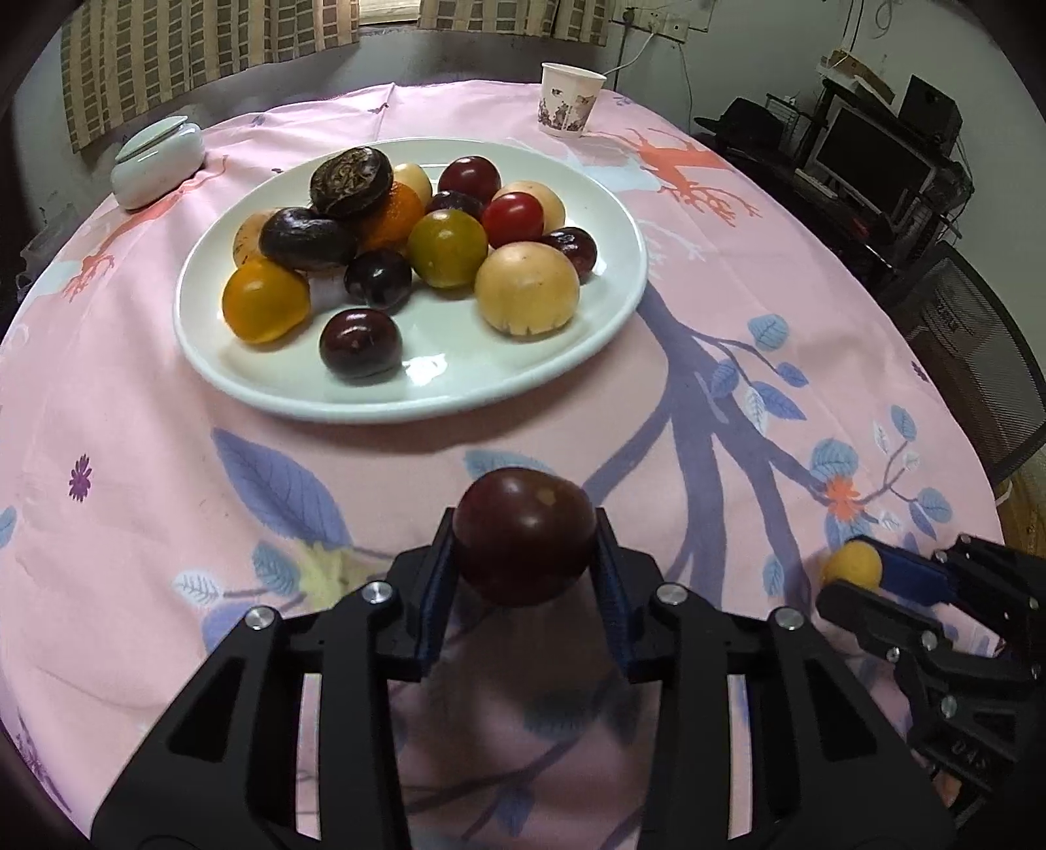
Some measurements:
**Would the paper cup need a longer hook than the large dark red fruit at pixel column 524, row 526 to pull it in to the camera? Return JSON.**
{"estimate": "yes"}

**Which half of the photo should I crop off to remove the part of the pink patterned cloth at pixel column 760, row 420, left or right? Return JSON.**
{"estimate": "right"}

